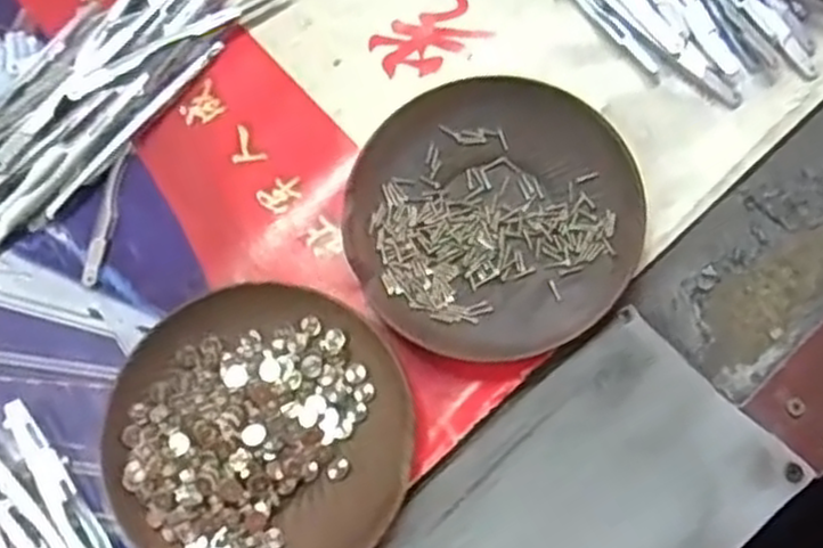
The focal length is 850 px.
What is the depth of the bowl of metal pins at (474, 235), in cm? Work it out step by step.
Endpoints: (341, 218), (646, 218)
Actual size ≈ 12.3 cm
Size in the image = 646 - 341 = 305 px
Distance = focal length * actual size / size in the image = 850 * 12.3 / 305 = 34.3 cm
